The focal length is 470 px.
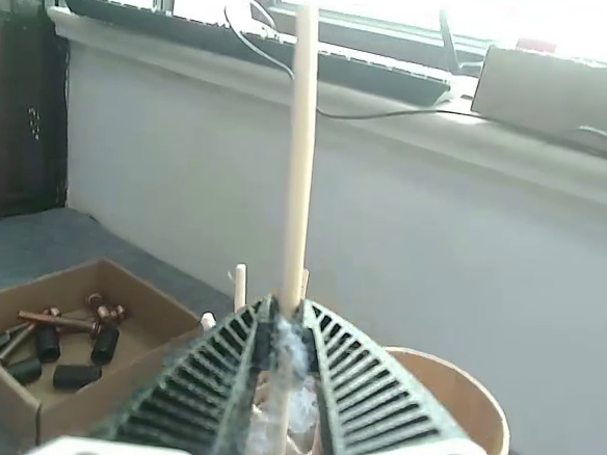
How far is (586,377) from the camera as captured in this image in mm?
381

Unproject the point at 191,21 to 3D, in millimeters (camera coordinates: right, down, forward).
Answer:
(-109, -201, 458)

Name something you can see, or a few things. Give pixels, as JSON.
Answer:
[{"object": "chopstick", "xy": [301, 128]}]

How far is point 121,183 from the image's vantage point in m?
0.651

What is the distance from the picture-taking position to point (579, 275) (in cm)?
36.8

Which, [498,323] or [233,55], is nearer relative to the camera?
[498,323]

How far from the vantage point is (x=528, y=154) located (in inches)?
13.28

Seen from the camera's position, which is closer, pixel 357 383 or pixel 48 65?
pixel 357 383

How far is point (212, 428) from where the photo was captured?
3.27 inches

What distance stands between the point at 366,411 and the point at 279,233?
43.9 cm

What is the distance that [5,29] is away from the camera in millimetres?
586

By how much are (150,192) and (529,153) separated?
1.525ft

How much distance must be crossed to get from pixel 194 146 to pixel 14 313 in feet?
0.831

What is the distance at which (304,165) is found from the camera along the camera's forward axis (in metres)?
0.115

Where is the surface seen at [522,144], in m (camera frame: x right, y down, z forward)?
(0.160, -0.060, 0.338)

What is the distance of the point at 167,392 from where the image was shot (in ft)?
0.290

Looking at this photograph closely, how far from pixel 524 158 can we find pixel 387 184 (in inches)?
5.12
